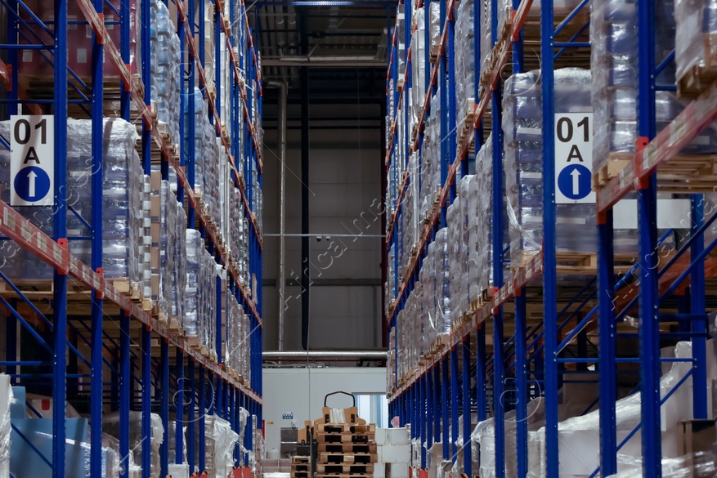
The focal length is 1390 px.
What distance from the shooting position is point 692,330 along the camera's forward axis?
1108 centimetres

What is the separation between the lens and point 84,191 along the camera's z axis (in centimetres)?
1373

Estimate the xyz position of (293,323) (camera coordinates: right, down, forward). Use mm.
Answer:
(-1888, 2485, 40753)

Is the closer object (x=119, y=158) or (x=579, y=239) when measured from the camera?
(x=579, y=239)

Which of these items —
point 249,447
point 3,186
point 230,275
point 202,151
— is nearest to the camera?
point 3,186

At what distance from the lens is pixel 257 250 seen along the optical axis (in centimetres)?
3561

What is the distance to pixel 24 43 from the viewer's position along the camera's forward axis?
49.5 ft

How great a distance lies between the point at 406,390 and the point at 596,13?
22.1m

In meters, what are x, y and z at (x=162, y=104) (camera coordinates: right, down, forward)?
(-2.48, -1.69, 17.60)

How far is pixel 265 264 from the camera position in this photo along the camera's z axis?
135 feet

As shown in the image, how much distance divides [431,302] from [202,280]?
359 centimetres

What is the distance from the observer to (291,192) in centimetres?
4095

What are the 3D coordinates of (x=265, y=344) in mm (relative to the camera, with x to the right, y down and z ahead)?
(-2734, 3094, 40907)

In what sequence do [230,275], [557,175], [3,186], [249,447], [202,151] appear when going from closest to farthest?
[557,175] → [3,186] → [202,151] → [230,275] → [249,447]

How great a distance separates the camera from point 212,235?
24.1 meters

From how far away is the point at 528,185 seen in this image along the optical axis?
476 inches

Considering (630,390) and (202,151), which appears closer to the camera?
(630,390)

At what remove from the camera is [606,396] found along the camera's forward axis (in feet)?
32.1

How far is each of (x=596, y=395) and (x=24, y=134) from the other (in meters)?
6.17

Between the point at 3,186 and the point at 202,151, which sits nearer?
the point at 3,186

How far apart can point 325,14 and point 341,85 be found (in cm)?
408

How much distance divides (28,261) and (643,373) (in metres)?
6.78

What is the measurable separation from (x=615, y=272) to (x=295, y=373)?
91.3 ft
